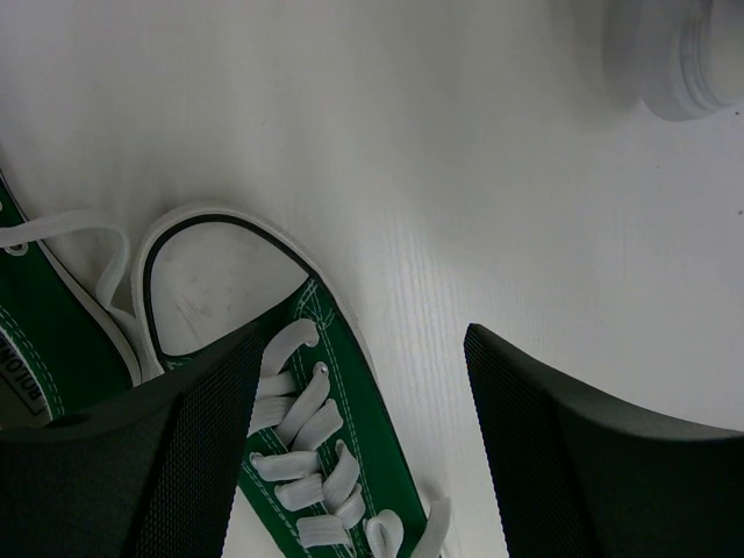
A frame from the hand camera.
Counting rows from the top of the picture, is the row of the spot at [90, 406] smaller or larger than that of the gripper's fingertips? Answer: The row number is larger for the spot at [90, 406].
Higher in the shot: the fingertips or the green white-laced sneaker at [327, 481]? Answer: In the shot, the fingertips appear higher than the green white-laced sneaker at [327, 481].
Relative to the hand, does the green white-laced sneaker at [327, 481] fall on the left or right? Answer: Left, I think.
